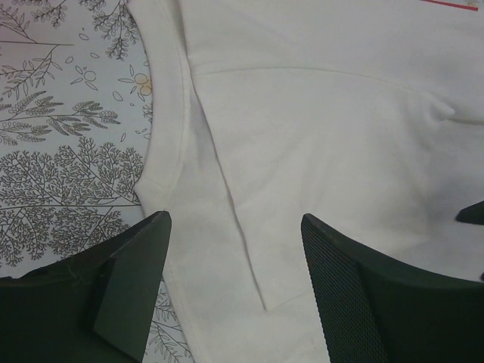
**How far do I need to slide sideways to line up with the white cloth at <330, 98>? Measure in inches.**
right: 3.4 in

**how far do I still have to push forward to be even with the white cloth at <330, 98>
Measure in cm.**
~15.2 cm

